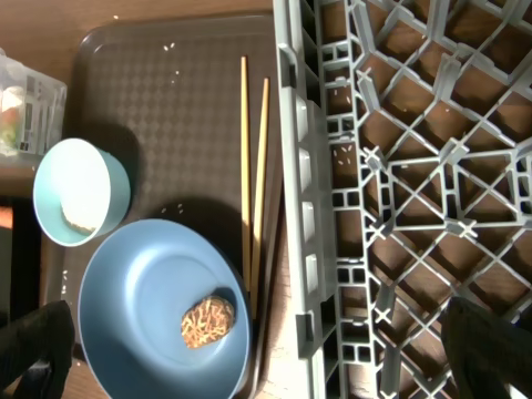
Q: What vertical offset, in the gripper frame, lies between the black tray at (154, 89) and the gripper's approach axis?
A: up: 13 mm
Q: Left/right offset of the small light-blue cup at (72, 149) with respect to the end effector?
A: left: 216 mm
Q: After going 500 mm forward, am I still short of the small light-blue cup at (72, 149)? Write 1 for yes and 0 for no.
A: 0
Q: How far is it, along the gripper's heading, from the fingertips to the black tray at (154, 89)?
A: about 360 mm
